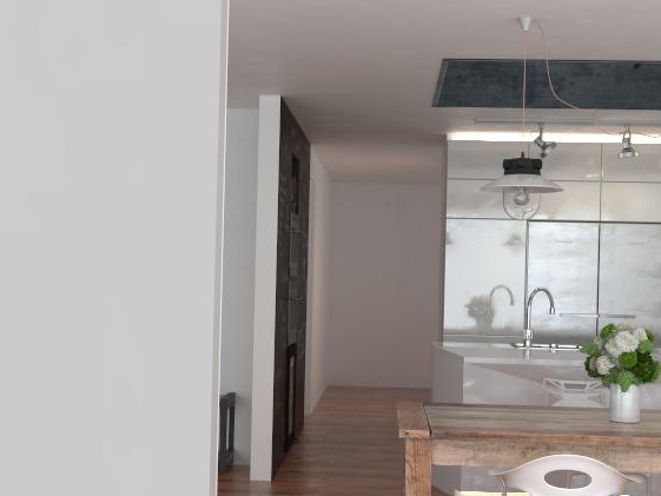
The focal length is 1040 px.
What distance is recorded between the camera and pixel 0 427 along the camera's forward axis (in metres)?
2.36

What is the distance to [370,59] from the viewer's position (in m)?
5.63

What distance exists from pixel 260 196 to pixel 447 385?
5.61 ft

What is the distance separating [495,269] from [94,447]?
242 inches

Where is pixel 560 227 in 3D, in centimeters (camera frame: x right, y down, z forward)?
(180, -16, 821)

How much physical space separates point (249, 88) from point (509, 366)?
236cm

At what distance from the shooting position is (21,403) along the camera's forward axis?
2.36 meters

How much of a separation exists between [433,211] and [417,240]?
1.34ft

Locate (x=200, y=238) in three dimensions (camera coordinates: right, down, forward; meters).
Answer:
(-0.29, -0.02, 2.35)

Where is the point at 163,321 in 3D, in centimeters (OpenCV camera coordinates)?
(-38, 16, 235)

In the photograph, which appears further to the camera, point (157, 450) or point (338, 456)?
point (338, 456)

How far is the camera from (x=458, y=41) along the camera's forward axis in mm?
5165

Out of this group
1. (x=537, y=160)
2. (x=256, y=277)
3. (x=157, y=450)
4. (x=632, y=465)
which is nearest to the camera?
(x=157, y=450)

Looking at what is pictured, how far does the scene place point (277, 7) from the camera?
15.1 ft

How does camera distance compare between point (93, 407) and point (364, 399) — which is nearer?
point (93, 407)

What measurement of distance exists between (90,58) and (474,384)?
437 cm

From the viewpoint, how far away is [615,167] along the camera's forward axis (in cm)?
819

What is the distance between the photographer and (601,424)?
14.6 feet

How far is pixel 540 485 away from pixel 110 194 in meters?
2.20

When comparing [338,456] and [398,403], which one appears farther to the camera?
[338,456]

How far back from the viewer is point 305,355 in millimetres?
10030

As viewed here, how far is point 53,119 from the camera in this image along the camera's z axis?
2376mm

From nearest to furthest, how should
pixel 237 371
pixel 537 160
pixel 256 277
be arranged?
pixel 537 160
pixel 256 277
pixel 237 371
